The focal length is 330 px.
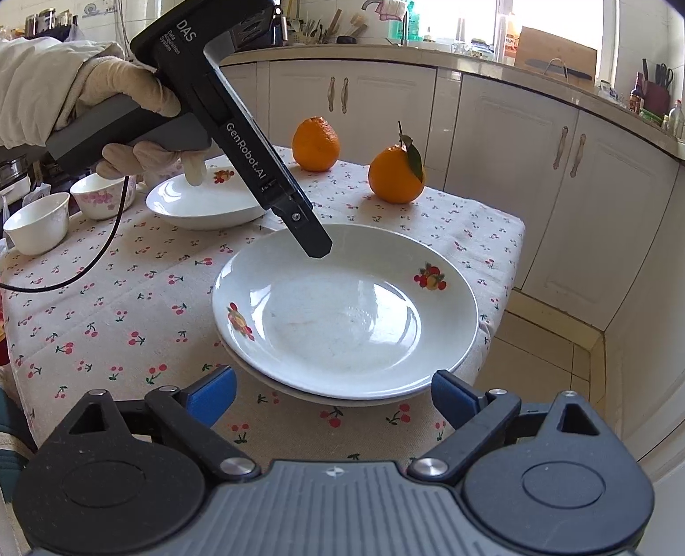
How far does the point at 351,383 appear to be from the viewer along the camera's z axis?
0.184 m

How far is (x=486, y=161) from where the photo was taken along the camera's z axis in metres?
0.944

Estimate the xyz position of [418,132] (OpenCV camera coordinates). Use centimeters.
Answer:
(26.1, -50.3, 102.8)

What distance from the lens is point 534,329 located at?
1046 millimetres

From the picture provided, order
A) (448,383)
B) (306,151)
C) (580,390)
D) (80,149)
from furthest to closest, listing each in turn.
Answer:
(580,390), (306,151), (80,149), (448,383)

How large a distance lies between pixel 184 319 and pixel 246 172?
13.8cm

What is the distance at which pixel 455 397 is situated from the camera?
0.347ft

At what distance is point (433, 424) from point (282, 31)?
1595 mm

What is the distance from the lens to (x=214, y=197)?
43.0 cm

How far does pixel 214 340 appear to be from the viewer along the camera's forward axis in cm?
22.1

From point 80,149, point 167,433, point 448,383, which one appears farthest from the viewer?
point 80,149

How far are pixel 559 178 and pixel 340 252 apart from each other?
90.4cm

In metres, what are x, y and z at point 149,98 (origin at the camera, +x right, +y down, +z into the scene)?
(-0.113, -0.109, 0.149)

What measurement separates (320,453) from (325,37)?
1883 millimetres

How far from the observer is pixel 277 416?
0.176m

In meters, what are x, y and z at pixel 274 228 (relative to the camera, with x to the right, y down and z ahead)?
(-0.076, -0.056, 0.360)

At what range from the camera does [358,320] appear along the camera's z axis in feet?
0.785

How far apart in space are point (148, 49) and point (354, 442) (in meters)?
0.252

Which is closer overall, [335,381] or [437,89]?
[335,381]

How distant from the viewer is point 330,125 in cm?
120.0

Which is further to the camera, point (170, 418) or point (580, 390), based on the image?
point (580, 390)

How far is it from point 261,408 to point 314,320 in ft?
0.255

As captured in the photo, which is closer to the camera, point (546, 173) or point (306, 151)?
point (306, 151)
